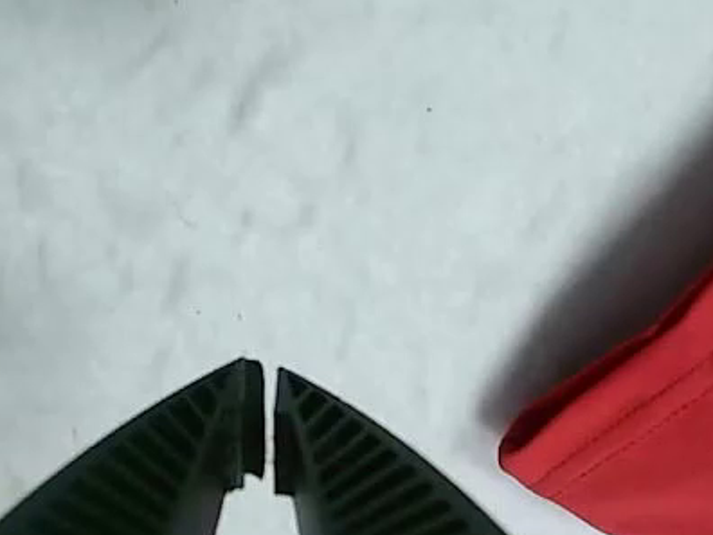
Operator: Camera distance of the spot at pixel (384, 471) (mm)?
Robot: ~108 mm
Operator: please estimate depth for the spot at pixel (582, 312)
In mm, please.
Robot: ~210 mm
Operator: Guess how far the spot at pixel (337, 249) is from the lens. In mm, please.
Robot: ~200 mm
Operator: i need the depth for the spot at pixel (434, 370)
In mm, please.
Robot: ~213 mm
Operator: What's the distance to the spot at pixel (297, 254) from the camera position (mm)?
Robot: ~199 mm
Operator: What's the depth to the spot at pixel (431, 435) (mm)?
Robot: ~220 mm
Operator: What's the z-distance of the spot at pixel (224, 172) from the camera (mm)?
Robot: ~191 mm
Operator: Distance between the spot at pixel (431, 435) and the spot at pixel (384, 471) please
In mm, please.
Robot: ~115 mm
